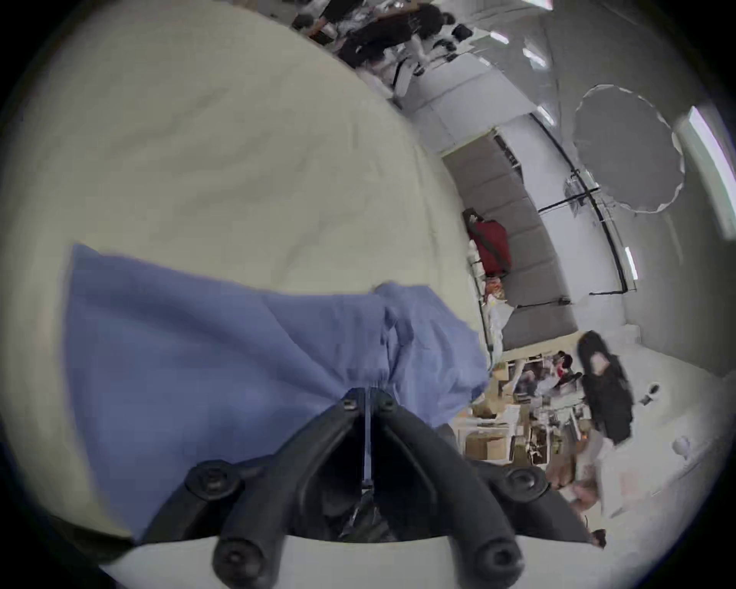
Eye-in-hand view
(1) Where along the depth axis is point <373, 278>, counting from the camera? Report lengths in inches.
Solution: 9.4 inches
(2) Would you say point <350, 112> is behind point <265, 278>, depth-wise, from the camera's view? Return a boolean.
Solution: True
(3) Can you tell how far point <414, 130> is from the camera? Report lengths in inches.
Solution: 32.5 inches
